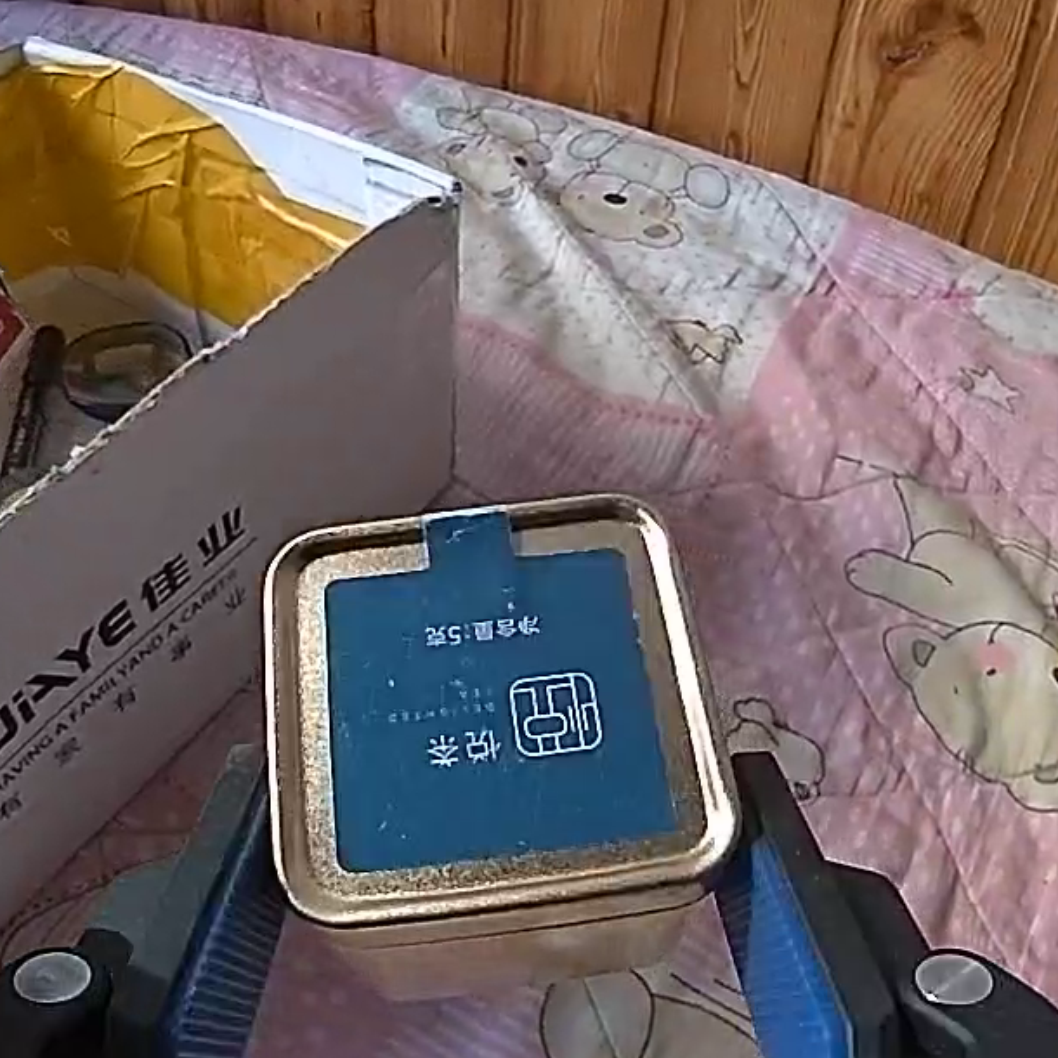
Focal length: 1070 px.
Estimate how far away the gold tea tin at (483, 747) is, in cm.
11.1
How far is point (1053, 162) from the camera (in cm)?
45.9
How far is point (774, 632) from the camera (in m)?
0.335
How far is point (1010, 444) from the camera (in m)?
0.406
